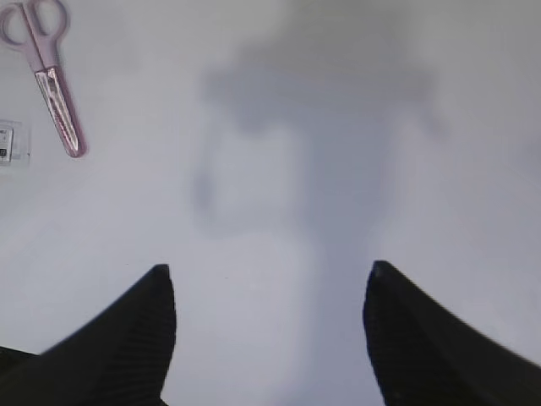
where's the pink scissors near x=46, y=80 from the tool tip, lateral vertical and depth
Left by 16.4 cm, up by 1.6 cm, forward by 22.6 cm
